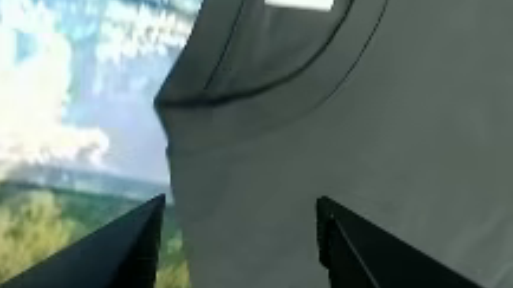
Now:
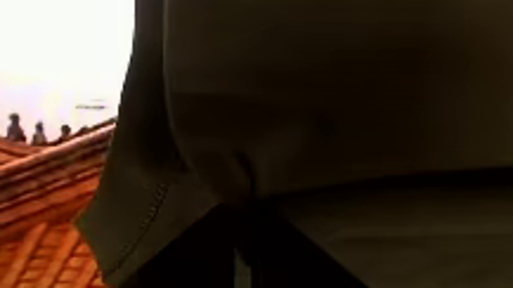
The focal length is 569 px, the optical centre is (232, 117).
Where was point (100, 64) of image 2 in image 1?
out of view
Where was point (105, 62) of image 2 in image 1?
out of view
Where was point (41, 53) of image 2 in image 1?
out of view
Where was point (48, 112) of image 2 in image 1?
out of view
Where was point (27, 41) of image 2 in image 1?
out of view
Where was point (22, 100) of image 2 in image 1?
out of view
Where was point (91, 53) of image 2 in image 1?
out of view
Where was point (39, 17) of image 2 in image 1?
out of view
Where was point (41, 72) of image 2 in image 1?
out of view
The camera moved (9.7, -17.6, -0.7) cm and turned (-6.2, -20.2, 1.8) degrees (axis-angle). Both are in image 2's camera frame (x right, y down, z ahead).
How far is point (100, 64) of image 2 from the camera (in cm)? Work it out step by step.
Same point in image 1: out of view, so can't triangulate
Depth by eye ≈ 19.7 cm
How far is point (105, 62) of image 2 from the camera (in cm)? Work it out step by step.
Same point in image 1: out of view, so can't triangulate
Depth by eye ≈ 19.7 cm
